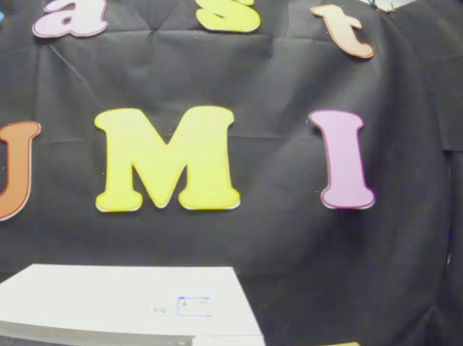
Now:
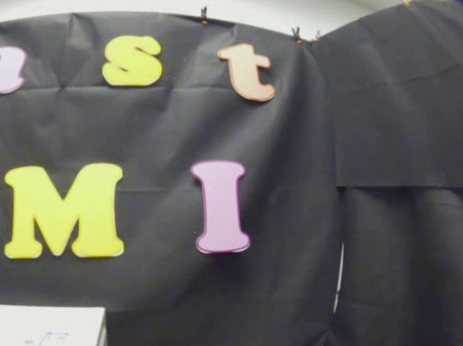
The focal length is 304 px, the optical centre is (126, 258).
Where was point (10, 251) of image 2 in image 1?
[102, 204]
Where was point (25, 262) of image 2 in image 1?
[120, 218]
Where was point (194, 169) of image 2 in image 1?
[313, 117]
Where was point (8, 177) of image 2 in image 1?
[98, 120]
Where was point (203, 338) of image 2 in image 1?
[321, 309]
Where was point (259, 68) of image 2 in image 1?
[353, 28]
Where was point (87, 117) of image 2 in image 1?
[185, 60]
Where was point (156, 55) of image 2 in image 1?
[250, 5]
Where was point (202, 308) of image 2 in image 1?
[324, 274]
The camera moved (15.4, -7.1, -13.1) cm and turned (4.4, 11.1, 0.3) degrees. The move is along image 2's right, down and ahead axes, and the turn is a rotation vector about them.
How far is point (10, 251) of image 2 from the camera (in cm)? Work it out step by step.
Match in image 1: (102, 204)
Lens distortion: too large to triangulate
Depth ≈ 88.6 cm
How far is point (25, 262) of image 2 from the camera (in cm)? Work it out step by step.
Match in image 1: (120, 218)
Lens distortion: too large to triangulate
Depth ≈ 89.6 cm
